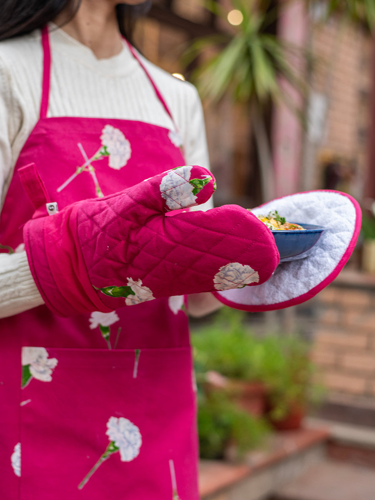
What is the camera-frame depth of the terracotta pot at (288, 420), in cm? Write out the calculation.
Edges: (277, 430), (305, 409)
Real size parallel to the image plane ~ 18.0 cm
Size in the image = sqrt((305 - 277)**2 + (430 - 409)**2) = 35 px
Focal length ~ 570 px
Distance = focal length * real size / size in the image = 570 * 18.0 / 35 = 293.1 cm
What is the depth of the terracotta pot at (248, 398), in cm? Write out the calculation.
Edges: (227, 392), (266, 392)
Real size parallel to the image plane ~ 18.1 cm
Size in the image = 266 - 227 = 39 px
Distance = focal length * real size / size in the image = 570 * 18.1 / 39 = 264.5 cm
